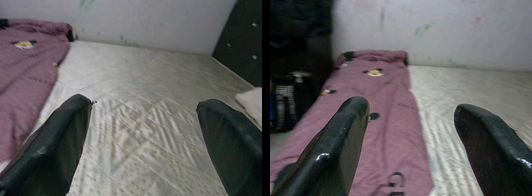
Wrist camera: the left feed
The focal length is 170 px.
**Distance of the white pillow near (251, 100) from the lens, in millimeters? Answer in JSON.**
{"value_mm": 827}

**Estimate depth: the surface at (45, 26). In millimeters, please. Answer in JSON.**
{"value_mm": 1154}

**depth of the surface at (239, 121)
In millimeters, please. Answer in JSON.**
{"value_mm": 70}

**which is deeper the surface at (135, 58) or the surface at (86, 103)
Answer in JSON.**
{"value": "surface at (135, 58)"}

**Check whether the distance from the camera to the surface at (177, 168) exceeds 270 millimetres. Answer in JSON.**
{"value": true}

